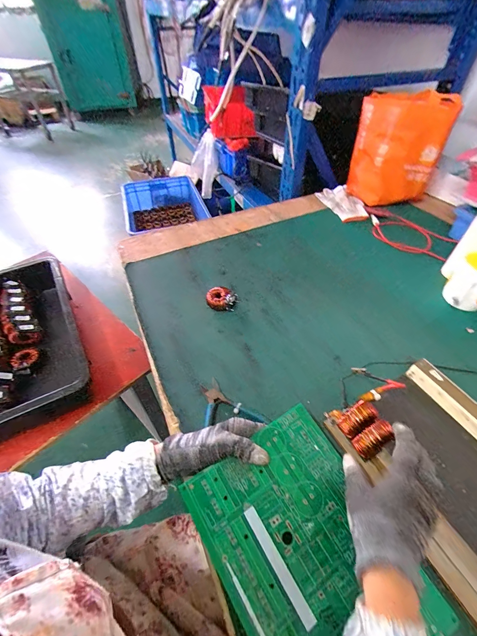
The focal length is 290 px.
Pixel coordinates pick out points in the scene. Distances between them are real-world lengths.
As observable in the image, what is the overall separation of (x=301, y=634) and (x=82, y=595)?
210 mm

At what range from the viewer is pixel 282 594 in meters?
0.29

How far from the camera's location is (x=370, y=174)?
0.85m

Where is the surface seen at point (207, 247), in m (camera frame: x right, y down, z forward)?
(-0.080, -0.180, 0.736)

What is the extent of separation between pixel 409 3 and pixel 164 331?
1126 millimetres

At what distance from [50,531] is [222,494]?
19.2cm

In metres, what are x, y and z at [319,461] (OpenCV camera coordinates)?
(0.102, 0.180, 0.362)

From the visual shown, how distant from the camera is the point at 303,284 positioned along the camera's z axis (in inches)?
25.27

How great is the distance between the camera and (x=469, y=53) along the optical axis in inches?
34.60

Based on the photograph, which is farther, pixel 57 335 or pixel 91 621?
pixel 57 335

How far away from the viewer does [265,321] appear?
57.6 centimetres

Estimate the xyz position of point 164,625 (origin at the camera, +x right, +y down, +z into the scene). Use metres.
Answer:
(-0.088, 0.364, 0.341)

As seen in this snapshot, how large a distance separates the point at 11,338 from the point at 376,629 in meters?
0.65

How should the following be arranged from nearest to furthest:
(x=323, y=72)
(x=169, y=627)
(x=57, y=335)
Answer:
(x=169, y=627)
(x=57, y=335)
(x=323, y=72)

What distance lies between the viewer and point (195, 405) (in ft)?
1.47

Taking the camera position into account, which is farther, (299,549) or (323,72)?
(323,72)

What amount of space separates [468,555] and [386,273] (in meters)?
0.51

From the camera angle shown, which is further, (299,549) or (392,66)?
(392,66)

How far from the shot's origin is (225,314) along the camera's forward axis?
1.901ft

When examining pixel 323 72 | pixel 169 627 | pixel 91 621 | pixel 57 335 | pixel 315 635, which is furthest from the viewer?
pixel 323 72

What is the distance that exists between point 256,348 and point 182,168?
75.15 inches

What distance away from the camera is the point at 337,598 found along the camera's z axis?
29.5cm

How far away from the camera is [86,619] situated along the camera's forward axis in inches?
8.49
